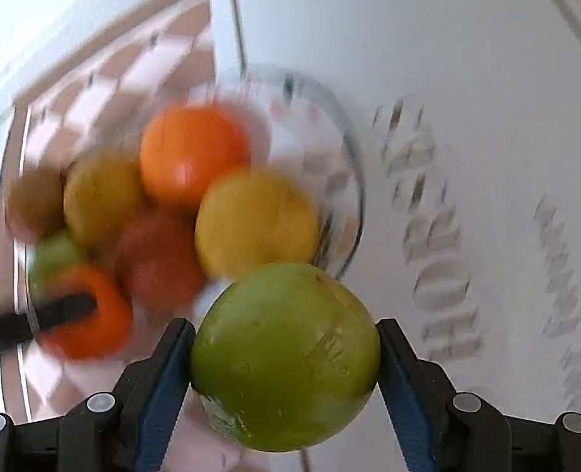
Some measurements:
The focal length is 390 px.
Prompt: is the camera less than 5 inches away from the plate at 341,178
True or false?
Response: false

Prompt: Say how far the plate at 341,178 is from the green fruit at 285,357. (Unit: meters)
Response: I get 0.116 meters.

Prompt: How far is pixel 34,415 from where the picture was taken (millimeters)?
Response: It's about 282 millimeters away.

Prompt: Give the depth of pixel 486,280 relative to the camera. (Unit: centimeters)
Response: Around 17.1 centimeters.

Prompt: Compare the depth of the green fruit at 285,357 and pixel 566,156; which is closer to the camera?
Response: The green fruit at 285,357 is closest.

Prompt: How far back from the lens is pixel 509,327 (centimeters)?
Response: It's 16.3 centimeters away.

